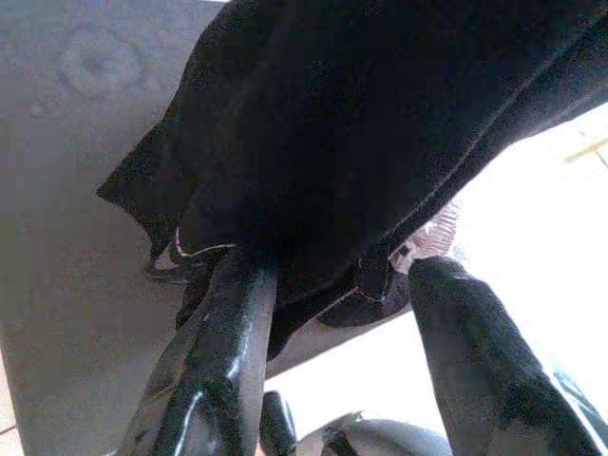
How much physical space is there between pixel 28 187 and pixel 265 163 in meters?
0.366

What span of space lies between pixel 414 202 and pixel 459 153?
13mm

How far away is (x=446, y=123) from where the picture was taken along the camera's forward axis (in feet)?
0.219

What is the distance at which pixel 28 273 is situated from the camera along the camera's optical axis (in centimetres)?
34.1

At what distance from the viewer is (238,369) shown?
61 millimetres

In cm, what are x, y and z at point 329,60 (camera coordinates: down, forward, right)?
(-3.4, 7.8, 0.5)

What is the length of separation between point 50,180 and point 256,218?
0.355 meters

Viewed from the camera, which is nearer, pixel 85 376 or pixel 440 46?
pixel 440 46

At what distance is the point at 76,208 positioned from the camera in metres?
0.367

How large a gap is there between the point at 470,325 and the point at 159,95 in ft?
1.457

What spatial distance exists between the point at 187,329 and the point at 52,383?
0.341m

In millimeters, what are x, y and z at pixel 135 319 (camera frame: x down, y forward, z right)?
(85, 356, -156)

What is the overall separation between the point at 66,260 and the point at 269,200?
1.087ft

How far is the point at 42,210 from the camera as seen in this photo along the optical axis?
358mm

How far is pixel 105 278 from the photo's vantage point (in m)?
0.357

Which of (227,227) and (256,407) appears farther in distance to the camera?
(227,227)

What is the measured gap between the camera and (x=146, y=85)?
16.98 inches

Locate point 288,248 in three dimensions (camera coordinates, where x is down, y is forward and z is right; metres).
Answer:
(0.005, 0.101, -0.004)

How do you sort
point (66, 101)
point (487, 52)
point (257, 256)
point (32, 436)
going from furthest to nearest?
point (66, 101), point (32, 436), point (257, 256), point (487, 52)

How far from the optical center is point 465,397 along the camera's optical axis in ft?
0.222

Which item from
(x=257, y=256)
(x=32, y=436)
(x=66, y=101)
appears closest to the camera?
(x=257, y=256)

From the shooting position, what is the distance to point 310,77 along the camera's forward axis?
0.081m
